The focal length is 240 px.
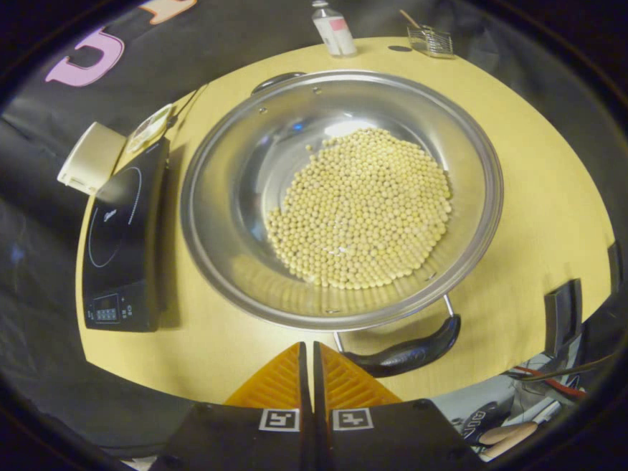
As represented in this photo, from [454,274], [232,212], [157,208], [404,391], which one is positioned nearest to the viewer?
[454,274]

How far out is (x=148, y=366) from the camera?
235 millimetres

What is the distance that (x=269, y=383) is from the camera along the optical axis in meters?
0.084

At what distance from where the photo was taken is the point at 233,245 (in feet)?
0.678

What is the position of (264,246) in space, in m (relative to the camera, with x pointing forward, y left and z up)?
(0.222, 0.049, -0.012)

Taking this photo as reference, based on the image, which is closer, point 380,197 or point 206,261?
point 206,261

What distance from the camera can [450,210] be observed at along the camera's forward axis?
177 mm

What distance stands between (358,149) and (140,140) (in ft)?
1.906

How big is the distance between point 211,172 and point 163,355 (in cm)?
28.8

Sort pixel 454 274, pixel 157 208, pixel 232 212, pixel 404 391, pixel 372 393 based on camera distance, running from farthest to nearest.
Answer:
1. pixel 157 208
2. pixel 232 212
3. pixel 404 391
4. pixel 454 274
5. pixel 372 393

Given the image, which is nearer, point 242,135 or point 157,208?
point 242,135

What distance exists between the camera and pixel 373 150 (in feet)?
0.726

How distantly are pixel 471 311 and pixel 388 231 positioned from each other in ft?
0.376

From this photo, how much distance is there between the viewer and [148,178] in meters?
0.276

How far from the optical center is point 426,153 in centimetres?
19.9

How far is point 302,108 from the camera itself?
0.747 ft

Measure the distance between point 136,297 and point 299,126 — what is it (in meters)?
0.305

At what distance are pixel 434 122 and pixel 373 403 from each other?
0.245 meters

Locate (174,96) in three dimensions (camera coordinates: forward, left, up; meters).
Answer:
(0.468, 0.402, 0.482)

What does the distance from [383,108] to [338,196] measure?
126 mm

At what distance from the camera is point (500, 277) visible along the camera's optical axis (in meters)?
0.163

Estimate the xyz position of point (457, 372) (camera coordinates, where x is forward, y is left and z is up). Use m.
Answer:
(0.143, -0.134, -0.137)

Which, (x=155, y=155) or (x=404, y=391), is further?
(x=155, y=155)
